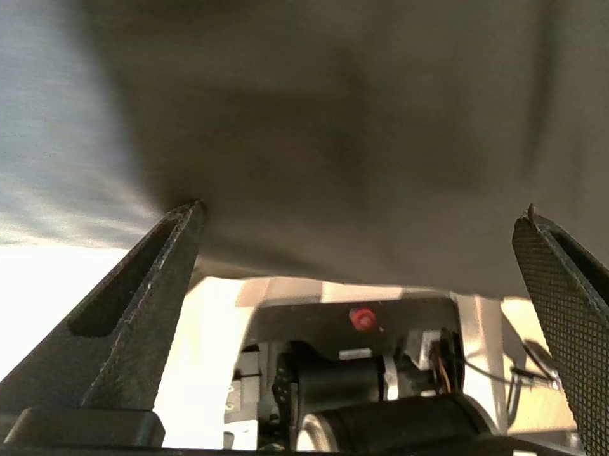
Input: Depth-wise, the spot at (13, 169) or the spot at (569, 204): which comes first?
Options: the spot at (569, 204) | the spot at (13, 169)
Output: the spot at (13, 169)
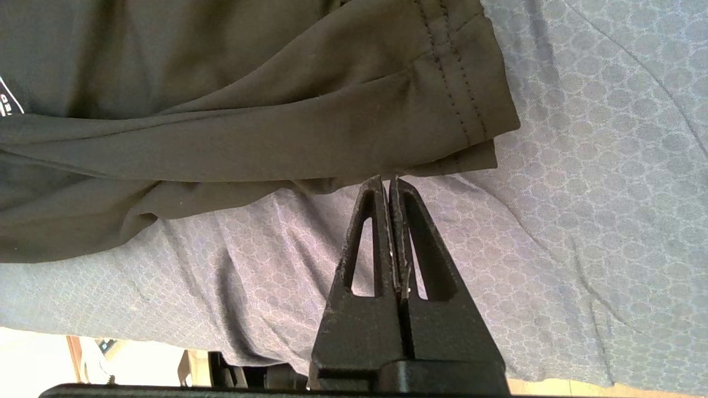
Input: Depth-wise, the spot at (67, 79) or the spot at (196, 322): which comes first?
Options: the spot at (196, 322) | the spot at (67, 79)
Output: the spot at (67, 79)
